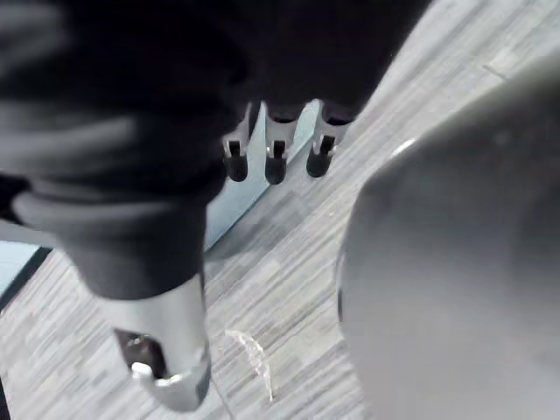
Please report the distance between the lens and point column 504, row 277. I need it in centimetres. 12 centimetres.
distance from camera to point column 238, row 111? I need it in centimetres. 6 centimetres.
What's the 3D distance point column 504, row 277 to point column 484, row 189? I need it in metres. 0.04 metres.
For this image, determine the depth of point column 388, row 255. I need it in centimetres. 16 centimetres.
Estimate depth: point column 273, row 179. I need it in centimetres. 19 centimetres.
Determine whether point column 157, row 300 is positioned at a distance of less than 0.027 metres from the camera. Nope.
